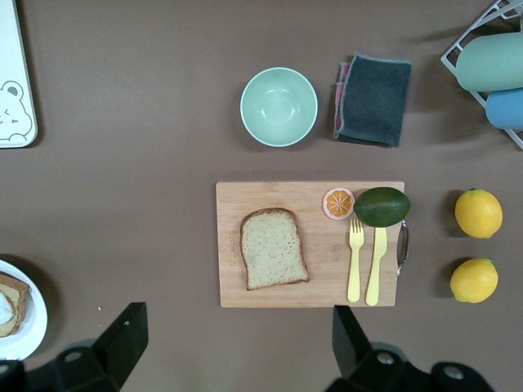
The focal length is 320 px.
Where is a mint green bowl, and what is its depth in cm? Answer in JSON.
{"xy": [279, 104], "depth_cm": 52.6}
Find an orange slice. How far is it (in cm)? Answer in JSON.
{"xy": [338, 200], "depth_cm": 55.0}
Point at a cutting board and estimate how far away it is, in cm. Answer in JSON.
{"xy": [324, 234], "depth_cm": 56.6}
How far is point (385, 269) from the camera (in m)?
0.58
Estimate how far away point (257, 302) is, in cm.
59.3
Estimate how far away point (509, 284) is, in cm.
59.4
